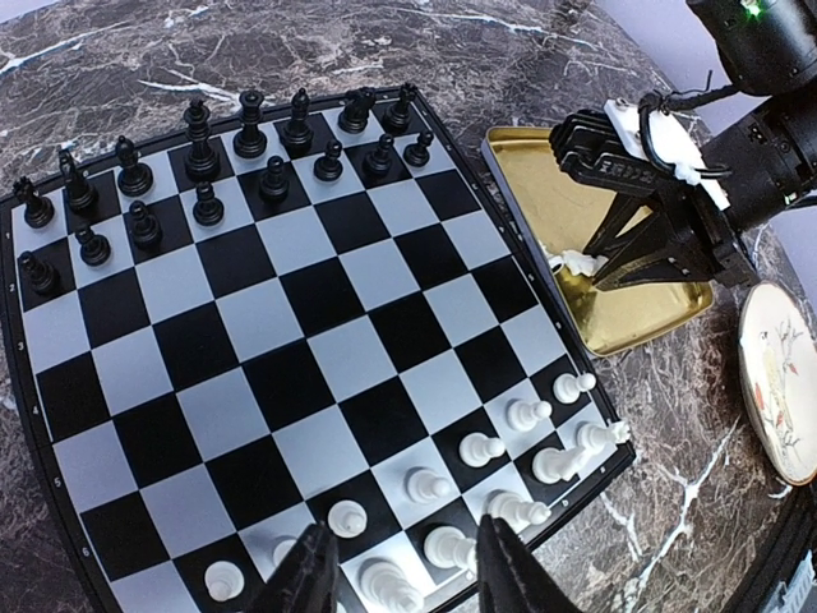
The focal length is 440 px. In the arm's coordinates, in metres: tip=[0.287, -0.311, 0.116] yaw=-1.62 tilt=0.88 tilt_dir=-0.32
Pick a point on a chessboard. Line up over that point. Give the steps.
Chessboard: at (253, 344)
Going straight down, the gripper lands at: (345, 518)
Error right in the image: about -0.043 m
Error up in the image: about 0.073 m
Image right, in the arm's axes = (cos(yaw), sin(yaw)) = (cos(-1.62), sin(-1.62)) = (-0.049, -0.999)
Image up, in the arm's axes = (-sin(yaw), cos(yaw)) = (0.999, -0.049)
Move = error right * image right + error up * image up = -0.043 * (-0.049, -0.999) + 0.073 * (0.999, -0.049) = (0.075, 0.039) m
Target = tip + move = (0.287, -0.311) + (0.075, 0.039) = (0.362, -0.272) m
Length of the move = sqrt(0.075^2 + 0.039^2) = 0.085 m
Lined up to begin with (within 0.02 m)? 0.085 >= 0.02, so no
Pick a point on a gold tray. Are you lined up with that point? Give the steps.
Gold tray: at (563, 211)
Going straight down, the gripper lands at: (345, 518)
Error right in the image: about 0.152 m
Error up in the image: about 0.193 m
Image right, in the arm's axes = (cos(yaw), sin(yaw)) = (cos(-1.62), sin(-1.62)) = (-0.049, -0.999)
Image up, in the arm's axes = (-sin(yaw), cos(yaw)) = (0.999, -0.049)
Move = error right * image right + error up * image up = 0.152 * (-0.049, -0.999) + 0.193 * (0.999, -0.049) = (0.185, -0.161) m
Target = tip + move = (0.287, -0.311) + (0.185, -0.161) = (0.472, -0.472) m
Length of the move = sqrt(0.185^2 + (-0.161)^2) = 0.245 m
Lined up (within 0.02 m)? 0.245 >= 0.02, so no
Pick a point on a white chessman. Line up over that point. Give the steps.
White chessman: at (506, 505)
Going straight down, the gripper lands at: (345, 518)
Error right in the image: about 0.074 m
Error up in the image: about 0.004 m
Image right, in the arm's axes = (cos(yaw), sin(yaw)) = (cos(-1.62), sin(-1.62)) = (-0.049, -0.999)
Image up, in the arm's axes = (-sin(yaw), cos(yaw)) = (0.999, -0.049)
Move = error right * image right + error up * image up = 0.074 * (-0.049, -0.999) + 0.004 * (0.999, -0.049) = (0.000, -0.074) m
Target = tip + move = (0.287, -0.311) + (0.000, -0.074) = (0.287, -0.385) m
Length of the move = sqrt(0.000^2 + (-0.074)^2) = 0.074 m
Lined up to begin with (within 0.02 m)? 0.074 >= 0.02, so no
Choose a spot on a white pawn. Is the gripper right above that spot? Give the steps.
White pawn: at (478, 450)
Going straight down, the gripper lands at: (345, 518)
Error right in the image: about 0.059 m
Error up in the image: about 0.030 m
Image right, in the arm's axes = (cos(yaw), sin(yaw)) = (cos(-1.62), sin(-1.62)) = (-0.049, -0.999)
Image up, in the arm's axes = (-sin(yaw), cos(yaw)) = (0.999, -0.049)
Move = error right * image right + error up * image up = 0.059 * (-0.049, -0.999) + 0.030 * (0.999, -0.049) = (0.027, -0.060) m
Target = tip + move = (0.287, -0.311) + (0.027, -0.060) = (0.314, -0.371) m
Length of the move = sqrt(0.027^2 + (-0.060)^2) = 0.066 m
Lined up (within 0.02 m)? 0.066 >= 0.02, so no
